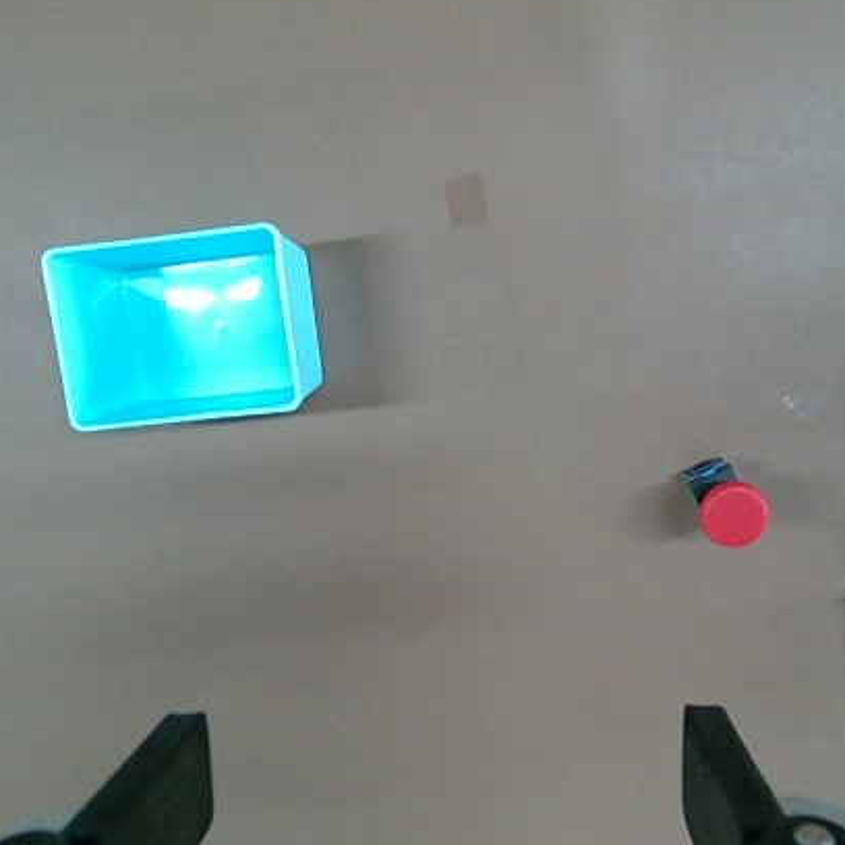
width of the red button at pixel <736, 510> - 1.5 inches
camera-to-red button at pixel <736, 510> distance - 17.9 inches
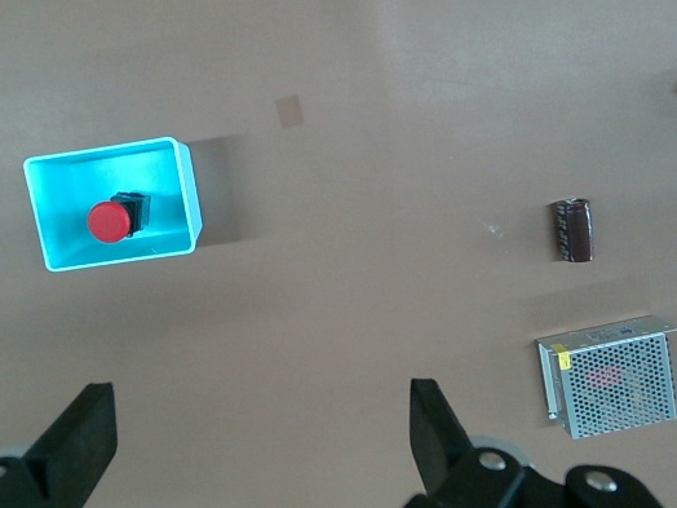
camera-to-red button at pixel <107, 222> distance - 17.8 inches
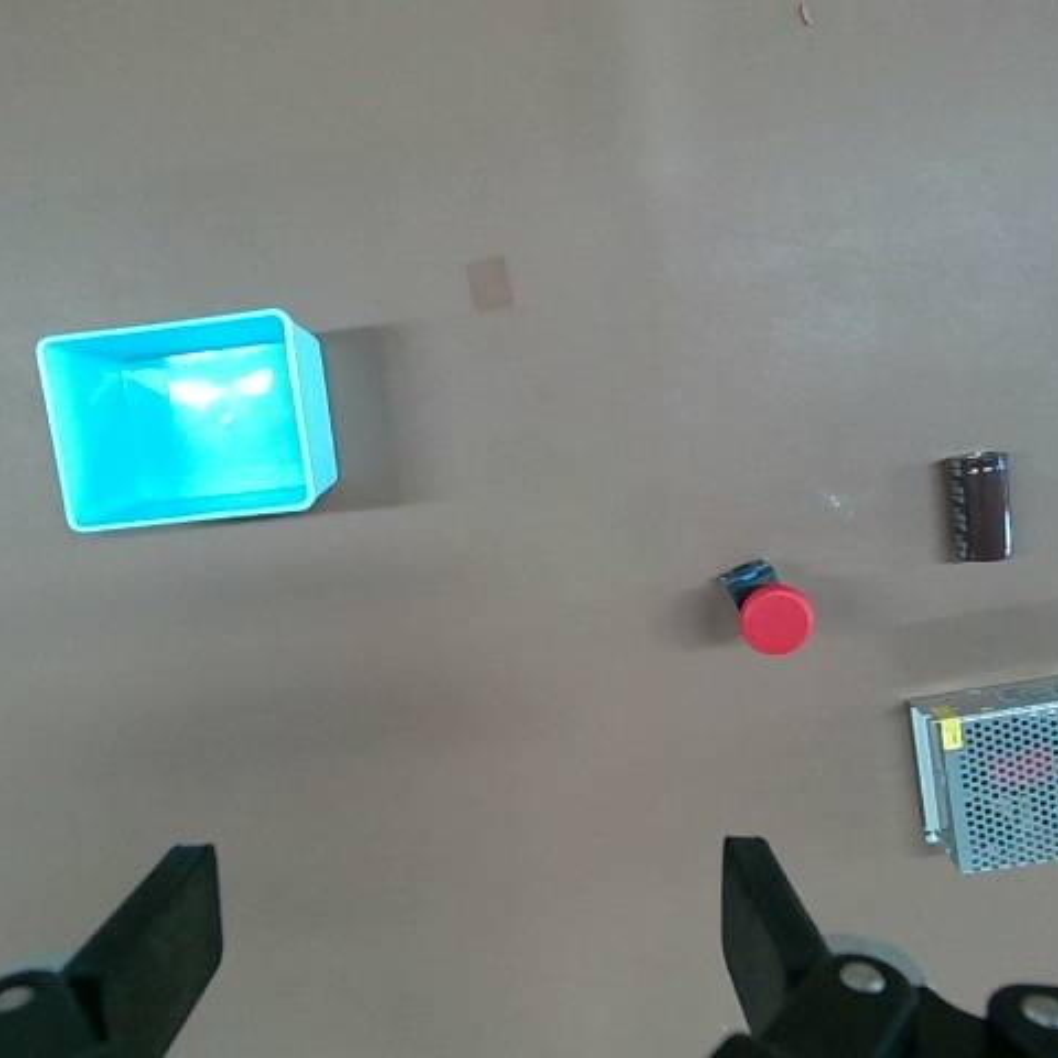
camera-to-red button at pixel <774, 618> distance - 17.8 inches
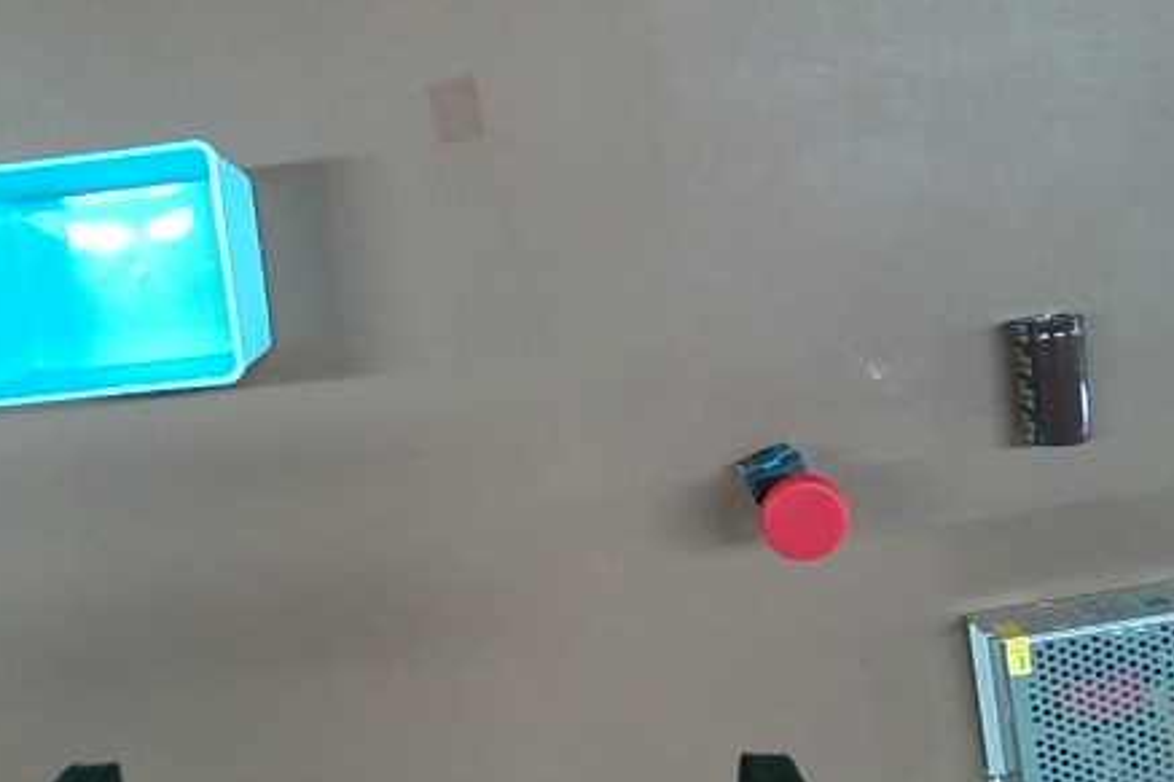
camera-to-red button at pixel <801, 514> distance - 18.0 inches
